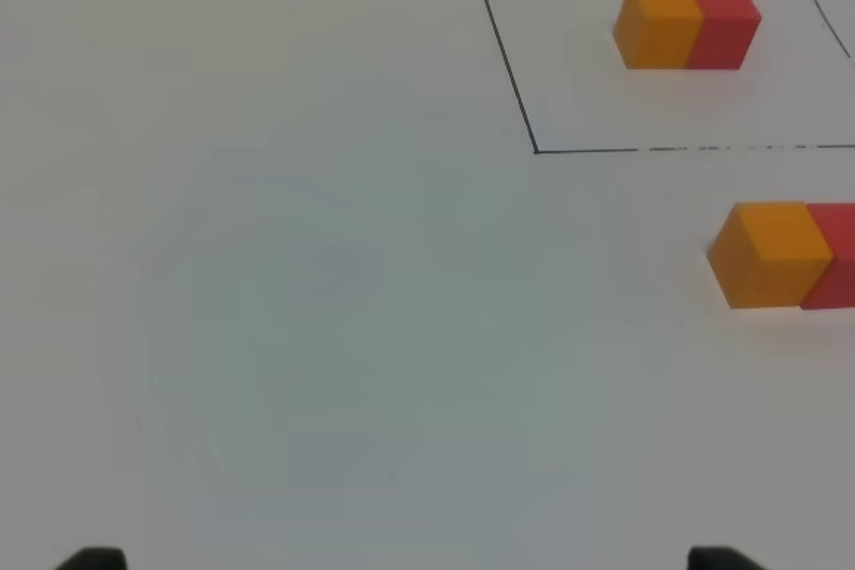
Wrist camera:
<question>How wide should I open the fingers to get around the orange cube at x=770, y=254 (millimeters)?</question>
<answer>50</answer>
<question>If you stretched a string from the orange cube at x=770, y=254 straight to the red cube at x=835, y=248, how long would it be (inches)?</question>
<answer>1</answer>
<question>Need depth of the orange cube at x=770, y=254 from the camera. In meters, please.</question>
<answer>0.37</answer>
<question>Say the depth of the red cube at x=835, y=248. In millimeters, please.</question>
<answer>371</answer>
